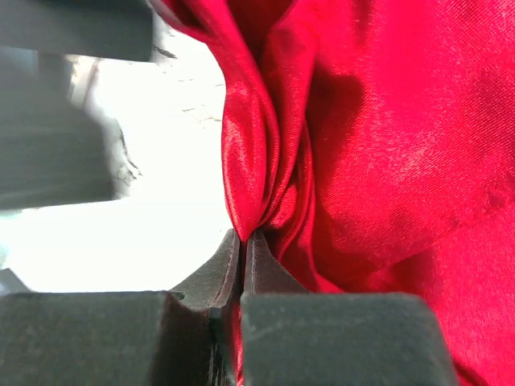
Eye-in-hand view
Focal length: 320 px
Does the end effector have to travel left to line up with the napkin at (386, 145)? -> no
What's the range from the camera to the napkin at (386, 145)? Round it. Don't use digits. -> four inches
